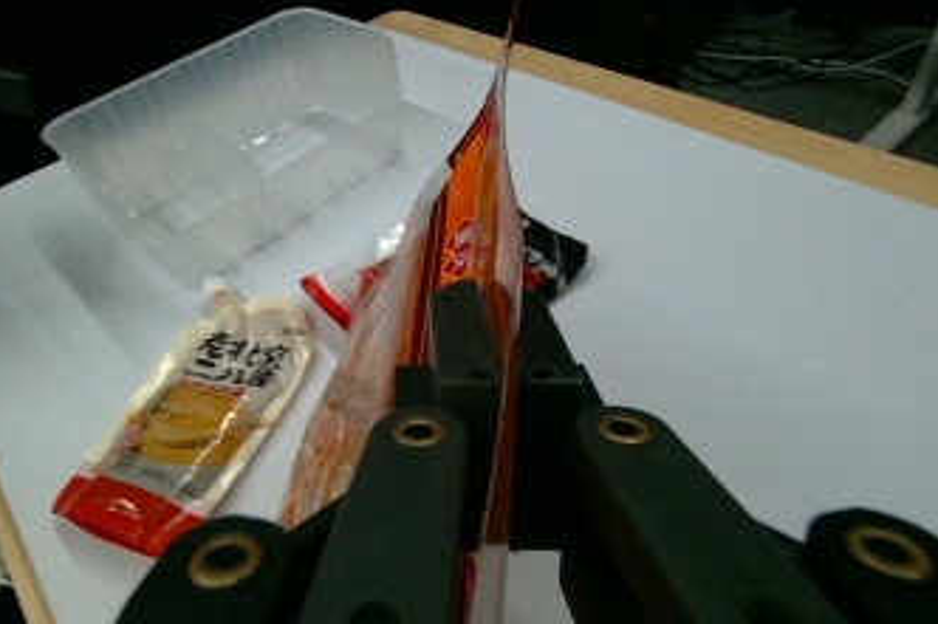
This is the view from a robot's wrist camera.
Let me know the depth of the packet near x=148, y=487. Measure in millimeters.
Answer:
approximately 291 mm
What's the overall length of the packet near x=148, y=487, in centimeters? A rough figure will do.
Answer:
approximately 16 cm
